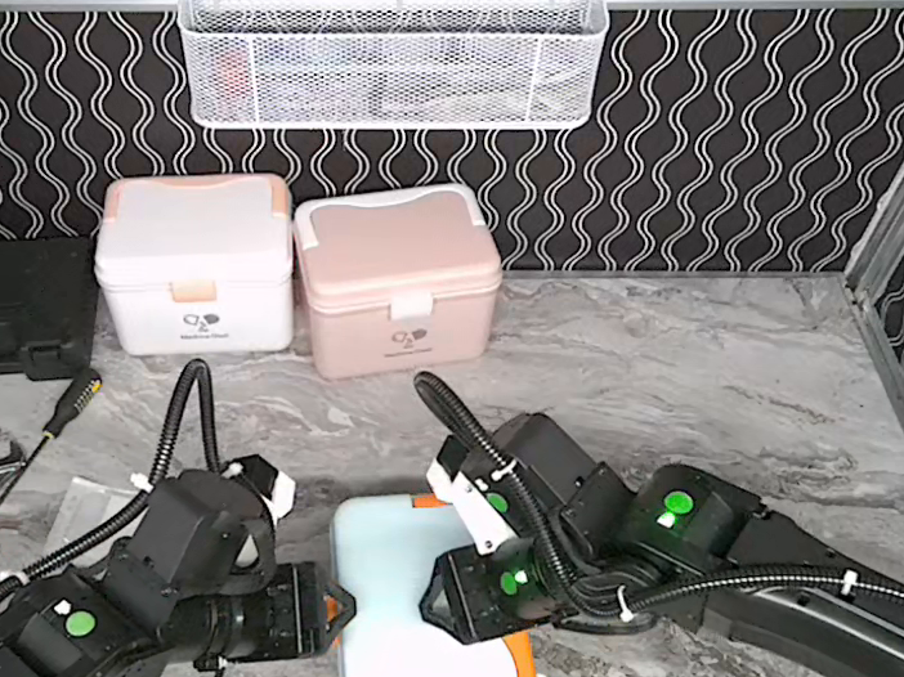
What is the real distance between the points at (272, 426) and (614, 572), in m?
0.60
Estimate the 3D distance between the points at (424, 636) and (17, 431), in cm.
55.6
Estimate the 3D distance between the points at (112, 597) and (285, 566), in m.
0.13
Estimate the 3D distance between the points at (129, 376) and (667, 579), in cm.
76.3
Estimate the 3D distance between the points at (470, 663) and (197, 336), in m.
0.53
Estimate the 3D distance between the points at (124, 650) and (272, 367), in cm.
62.5
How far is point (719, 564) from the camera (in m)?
0.51
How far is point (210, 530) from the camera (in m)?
0.58
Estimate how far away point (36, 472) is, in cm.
104.8
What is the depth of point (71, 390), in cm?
109.2
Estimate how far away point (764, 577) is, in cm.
48.5
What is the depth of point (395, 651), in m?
0.76
